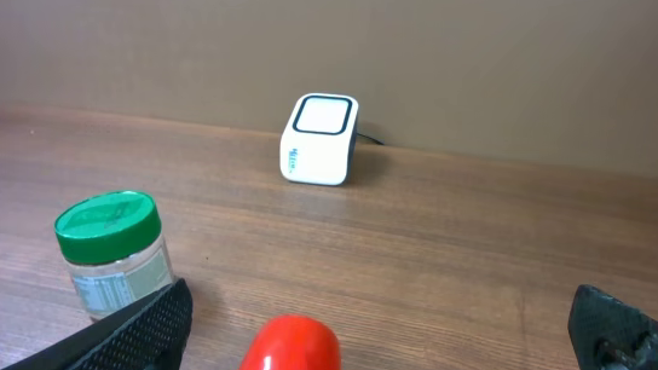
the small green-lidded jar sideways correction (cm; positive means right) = -19.1
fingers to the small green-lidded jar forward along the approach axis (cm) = 15.5
